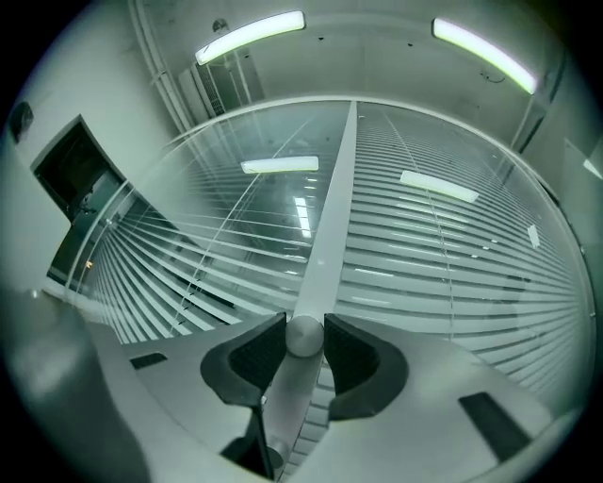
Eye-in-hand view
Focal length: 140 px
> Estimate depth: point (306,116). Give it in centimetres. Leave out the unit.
52.7
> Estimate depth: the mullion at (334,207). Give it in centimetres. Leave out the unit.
16.4
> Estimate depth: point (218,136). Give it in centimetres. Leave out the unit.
58.3
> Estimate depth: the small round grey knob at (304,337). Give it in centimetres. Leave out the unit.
10.3
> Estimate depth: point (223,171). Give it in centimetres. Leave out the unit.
32.7
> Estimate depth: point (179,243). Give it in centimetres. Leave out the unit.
21.4
